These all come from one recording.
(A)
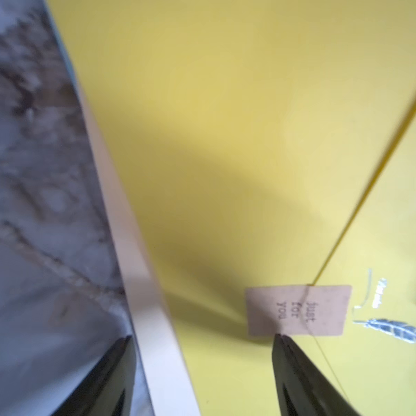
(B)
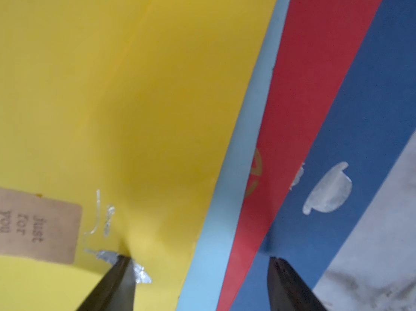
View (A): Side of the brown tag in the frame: right.
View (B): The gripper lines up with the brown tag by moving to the left.
